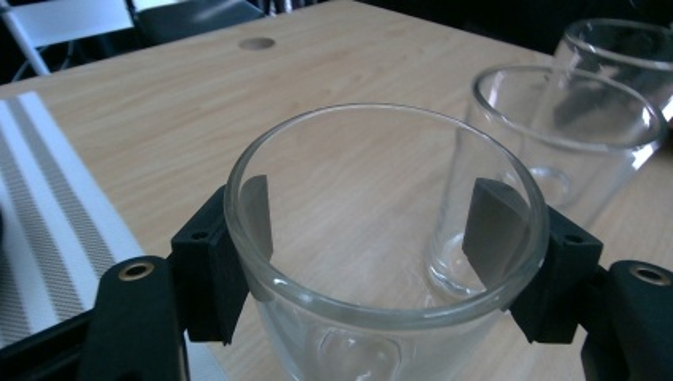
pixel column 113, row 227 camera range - 221 millimetres
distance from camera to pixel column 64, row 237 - 215 millimetres
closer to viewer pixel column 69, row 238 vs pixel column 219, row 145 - pixel column 69, row 238
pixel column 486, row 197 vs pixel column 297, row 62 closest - pixel column 486, row 197
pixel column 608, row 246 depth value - 212 millimetres
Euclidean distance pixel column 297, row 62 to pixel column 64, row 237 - 294 millimetres
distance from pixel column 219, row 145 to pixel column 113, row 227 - 102 millimetres
